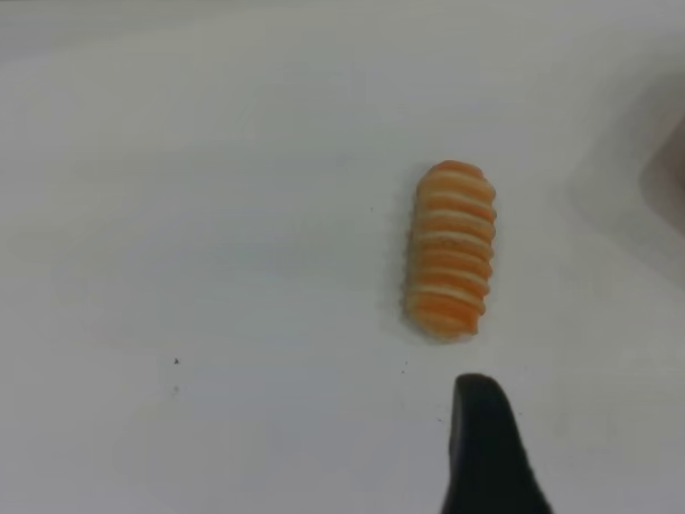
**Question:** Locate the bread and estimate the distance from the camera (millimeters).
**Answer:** [452, 250], 506 millimetres

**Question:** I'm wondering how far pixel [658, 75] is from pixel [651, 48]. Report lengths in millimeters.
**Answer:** around 32 millimetres

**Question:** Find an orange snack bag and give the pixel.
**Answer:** no orange snack bag in this image

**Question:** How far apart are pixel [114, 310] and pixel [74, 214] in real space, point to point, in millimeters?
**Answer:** around 92 millimetres

